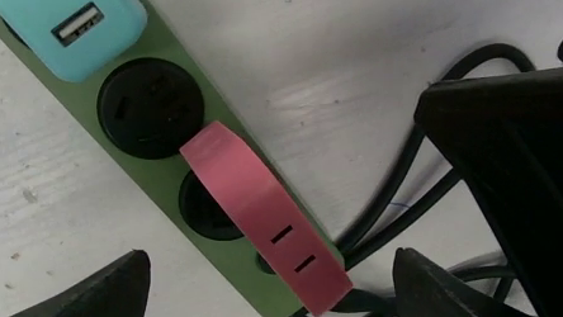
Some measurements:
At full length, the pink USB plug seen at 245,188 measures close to 2.8 in.
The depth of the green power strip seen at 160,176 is 7.3 in.
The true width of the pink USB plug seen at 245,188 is 0.6 in.
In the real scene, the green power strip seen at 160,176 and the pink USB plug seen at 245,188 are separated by 2.6 in, point to point.
